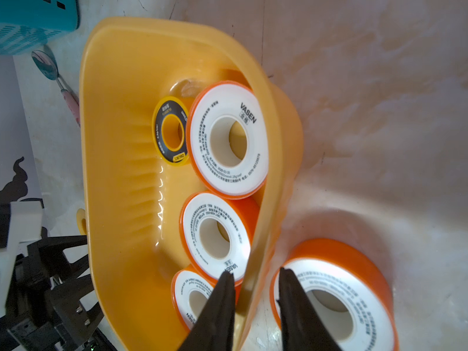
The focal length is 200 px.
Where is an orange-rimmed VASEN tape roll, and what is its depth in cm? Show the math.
Pixel: (211, 232)
Edges: (209, 282), (221, 197)
Span in pixels = sqrt((221 - 209)^2 + (282 - 197)^2) = 86 px
Real span: about 7.1 cm
Depth = focal length * real span / span in pixels = 200 * 7.1 / 86 = 16.5 cm
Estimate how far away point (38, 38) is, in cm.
27.9
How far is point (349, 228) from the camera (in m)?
0.13
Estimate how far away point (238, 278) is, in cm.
14.9
